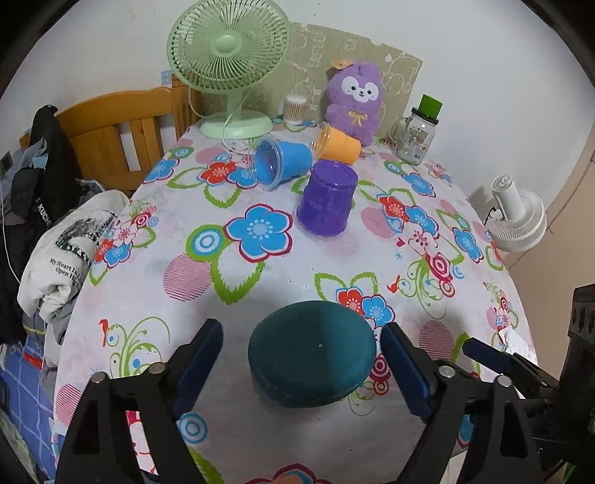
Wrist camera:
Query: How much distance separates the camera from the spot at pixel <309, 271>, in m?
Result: Measured from the camera, the spot at pixel <309, 271> is 0.256 meters away.
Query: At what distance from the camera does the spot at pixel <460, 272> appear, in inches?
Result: In camera coordinates, the spot at pixel <460, 272> has a depth of 11.7 inches.
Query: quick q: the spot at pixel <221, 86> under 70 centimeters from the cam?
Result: yes
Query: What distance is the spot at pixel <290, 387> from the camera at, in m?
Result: The depth of the spot at pixel <290, 387> is 0.086 meters.
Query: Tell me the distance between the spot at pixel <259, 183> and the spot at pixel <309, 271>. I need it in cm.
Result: The spot at pixel <309, 271> lies at a distance from the spot at pixel <259, 183> of about 17.2 centimeters.
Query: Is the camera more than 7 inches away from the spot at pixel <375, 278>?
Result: yes
